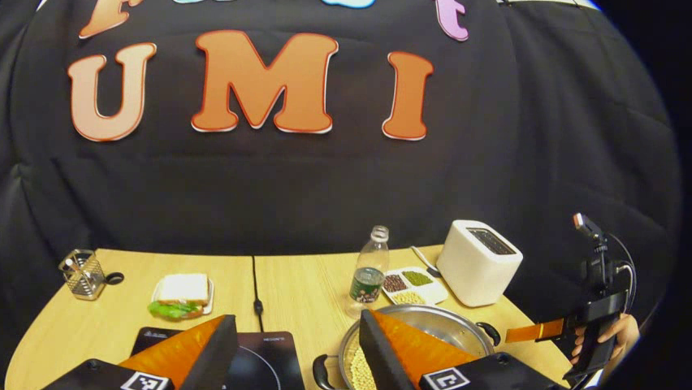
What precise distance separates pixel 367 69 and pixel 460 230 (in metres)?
0.54

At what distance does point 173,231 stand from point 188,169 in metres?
0.23

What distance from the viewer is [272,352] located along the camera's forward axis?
0.31m

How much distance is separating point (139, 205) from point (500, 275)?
976mm

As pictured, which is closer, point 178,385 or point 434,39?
point 178,385

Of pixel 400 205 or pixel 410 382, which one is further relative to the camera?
pixel 400 205

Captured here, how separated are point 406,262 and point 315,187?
0.37m

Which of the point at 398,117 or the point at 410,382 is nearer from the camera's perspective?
the point at 410,382

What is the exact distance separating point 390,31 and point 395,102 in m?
0.26

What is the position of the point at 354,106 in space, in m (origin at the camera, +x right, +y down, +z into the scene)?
(0.032, -0.273, 0.679)

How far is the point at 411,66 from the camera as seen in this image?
68.2 centimetres

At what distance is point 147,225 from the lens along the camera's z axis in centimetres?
60.0

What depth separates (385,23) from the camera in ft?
2.01

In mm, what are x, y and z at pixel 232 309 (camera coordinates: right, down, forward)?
(-215, 262, 436)

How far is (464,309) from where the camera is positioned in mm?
533

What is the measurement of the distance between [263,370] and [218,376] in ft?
0.88

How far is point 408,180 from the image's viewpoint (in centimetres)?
81.6

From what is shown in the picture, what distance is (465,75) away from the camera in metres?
0.74

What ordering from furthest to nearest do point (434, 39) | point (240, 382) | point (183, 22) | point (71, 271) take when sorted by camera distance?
point (434, 39) → point (183, 22) → point (71, 271) → point (240, 382)

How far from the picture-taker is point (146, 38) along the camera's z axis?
0.42 m

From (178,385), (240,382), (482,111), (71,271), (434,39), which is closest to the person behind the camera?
(178,385)

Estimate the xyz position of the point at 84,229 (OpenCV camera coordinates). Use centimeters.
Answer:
(-84.7, 12.9, 52.3)

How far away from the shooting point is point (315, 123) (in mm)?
660
